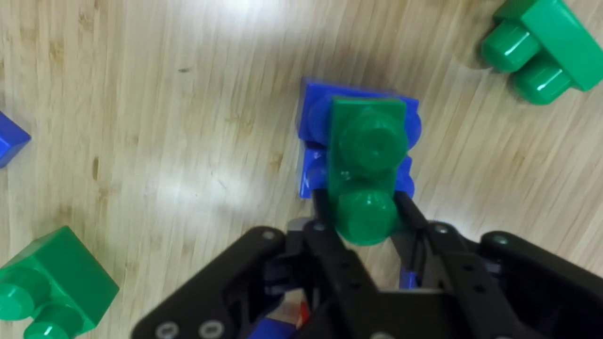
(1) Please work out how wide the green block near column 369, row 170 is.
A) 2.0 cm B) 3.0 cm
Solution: B
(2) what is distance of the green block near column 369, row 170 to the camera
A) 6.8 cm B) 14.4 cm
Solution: B
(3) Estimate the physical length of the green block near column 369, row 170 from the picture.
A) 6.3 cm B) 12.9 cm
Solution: A
